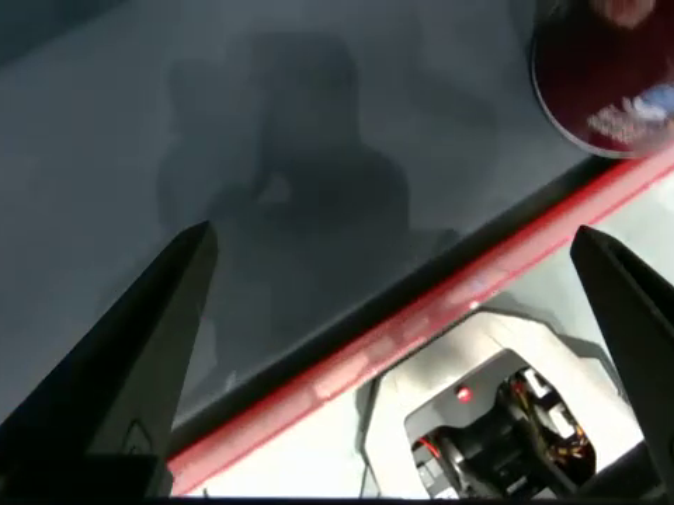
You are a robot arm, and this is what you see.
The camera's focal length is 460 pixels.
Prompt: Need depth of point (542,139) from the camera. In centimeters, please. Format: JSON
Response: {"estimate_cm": 16.9}

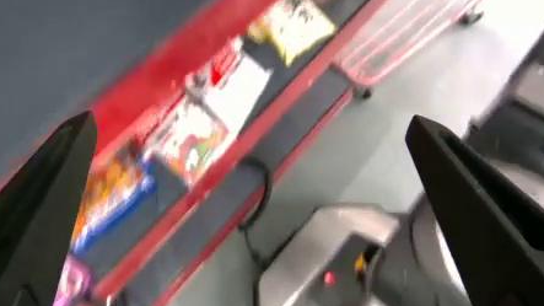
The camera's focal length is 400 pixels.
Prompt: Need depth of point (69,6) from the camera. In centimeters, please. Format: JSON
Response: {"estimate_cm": 29.8}

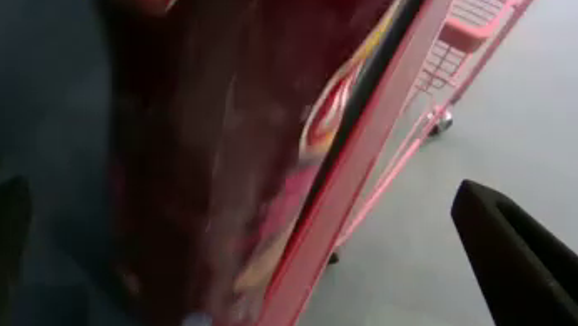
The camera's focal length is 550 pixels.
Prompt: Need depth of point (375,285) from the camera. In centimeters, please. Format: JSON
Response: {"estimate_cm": 127.8}

